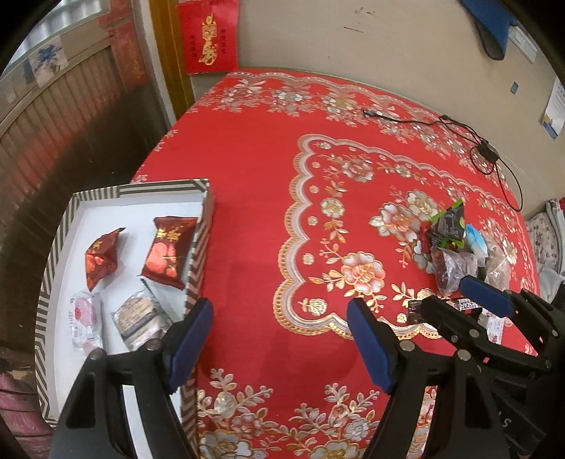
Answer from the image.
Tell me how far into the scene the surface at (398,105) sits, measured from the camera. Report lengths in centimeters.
Roughly 39.0 cm from the viewpoint.
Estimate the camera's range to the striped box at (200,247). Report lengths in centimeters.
Estimated at 18.2 cm.
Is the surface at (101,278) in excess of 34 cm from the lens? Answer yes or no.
no
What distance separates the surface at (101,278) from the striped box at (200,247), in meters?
My estimate is 0.122 m.
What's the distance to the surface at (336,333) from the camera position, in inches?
Roughly 7.0 in from the viewpoint.
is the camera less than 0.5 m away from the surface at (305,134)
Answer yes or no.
yes
